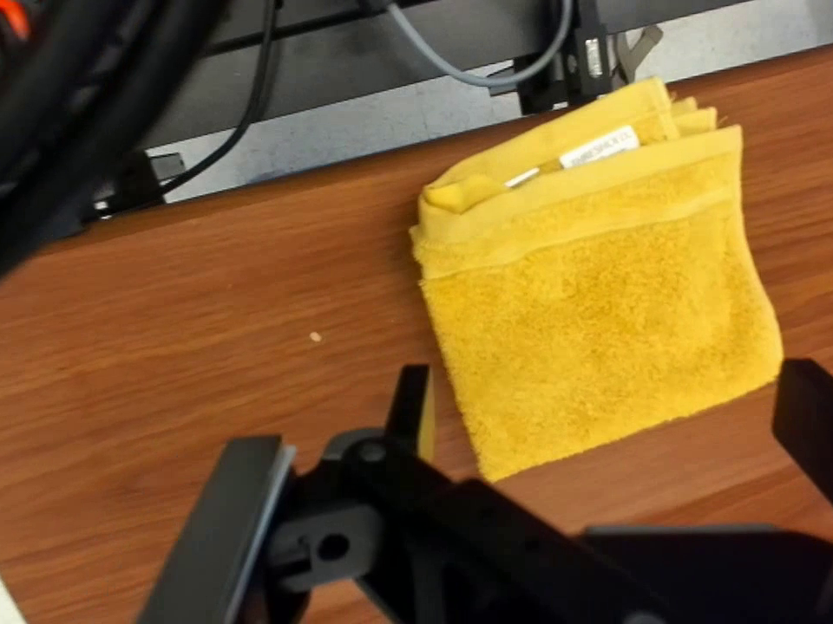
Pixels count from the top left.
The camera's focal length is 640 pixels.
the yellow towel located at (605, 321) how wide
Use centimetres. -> 18.3 centimetres
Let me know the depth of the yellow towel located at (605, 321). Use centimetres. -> 34.6 centimetres
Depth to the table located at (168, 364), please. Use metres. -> 0.318 metres
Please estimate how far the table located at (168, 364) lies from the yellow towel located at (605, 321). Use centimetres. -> 22.5 centimetres
